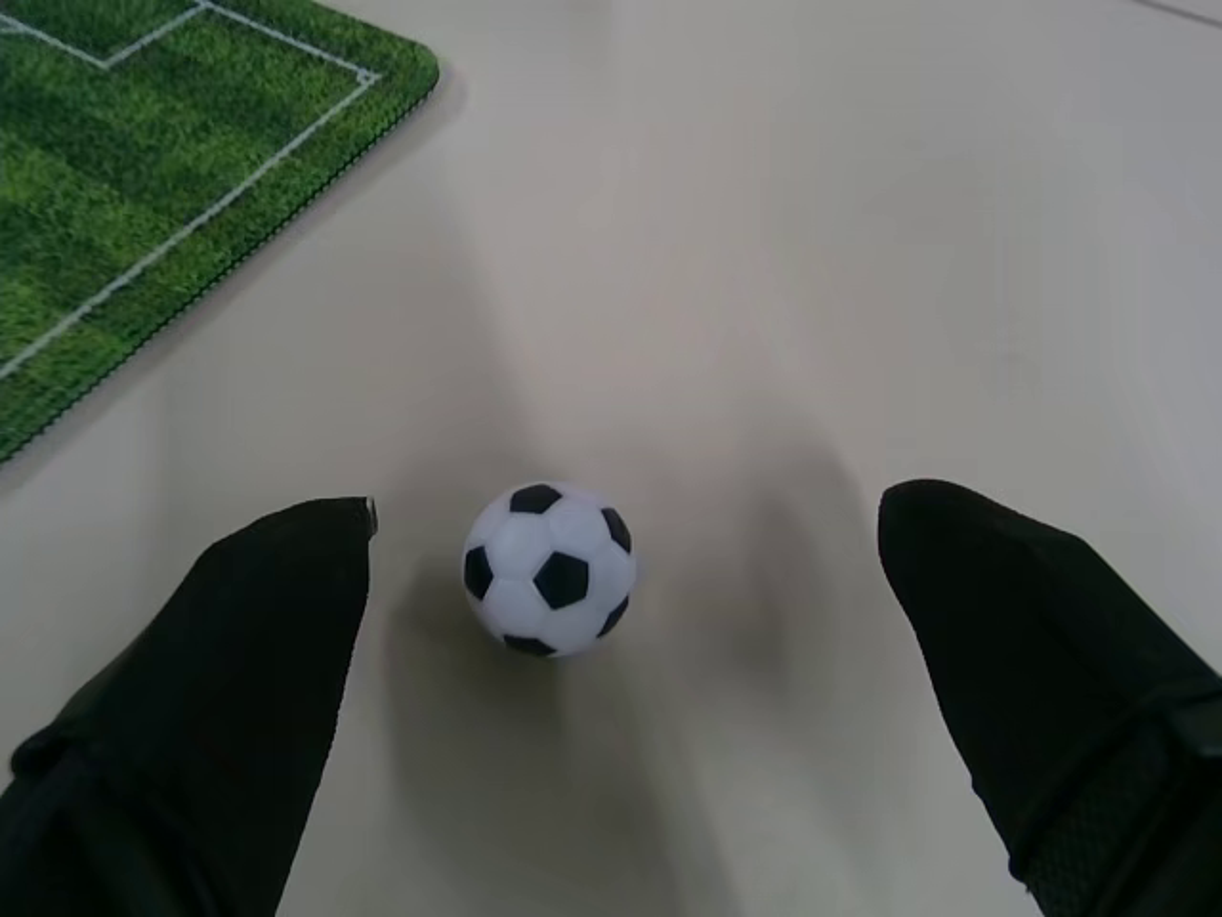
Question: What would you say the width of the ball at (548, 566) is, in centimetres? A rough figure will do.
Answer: Approx. 2 cm

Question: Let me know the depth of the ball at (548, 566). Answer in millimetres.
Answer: Approx. 96 mm

